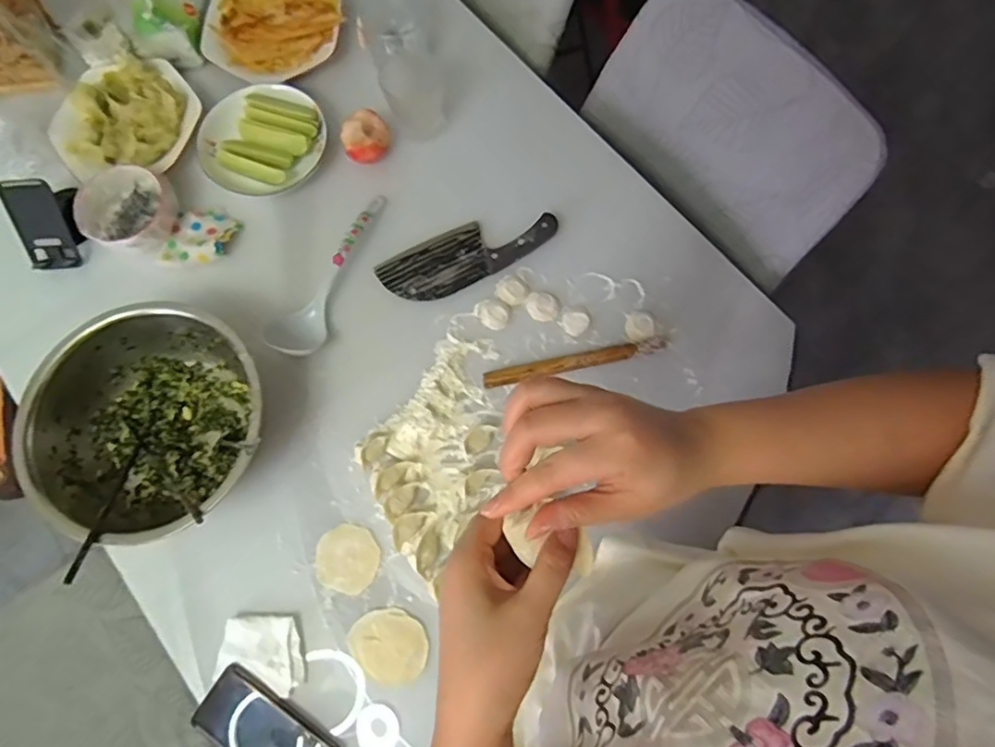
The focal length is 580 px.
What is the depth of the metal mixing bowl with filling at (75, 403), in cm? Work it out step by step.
Edge pixels: (14, 424), (261, 424)
Actual size ≈ 28.5 cm
Size in the image = 261 − 14 = 247 px
Distance from the camera = focal length × actual size / size in the image = 580 × 28.5 / 247 = 66.9 cm
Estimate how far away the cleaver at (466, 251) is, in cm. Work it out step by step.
Edge pixels: (388, 291), (553, 214)
Actual size ≈ 24.1 cm
Size in the image = √((553 − 388)² + (291 − 214)²) = 182 px
Distance from the camera = focal length × actual size / size in the image = 580 × 24.1 / 182 = 76.8 cm
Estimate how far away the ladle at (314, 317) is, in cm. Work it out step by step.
Edge pixels: (387, 200), (267, 345)
Actual size ≈ 24.1 cm
Size in the image = √((387 − 267)² + (345 − 200)²) = 188 px
Distance from the camera = focal length × actual size / size in the image = 580 × 24.1 / 188 = 74.4 cm
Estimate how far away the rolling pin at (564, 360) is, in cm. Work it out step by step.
Edge pixels: (482, 381), (667, 342)
Actual size ≈ 23.7 cm
Size in the image = √((667 − 482)² + (381 − 342)²) = 189 px
Distance from the camera = focal length × actual size / size in the image = 580 × 23.7 / 189 = 72.7 cm
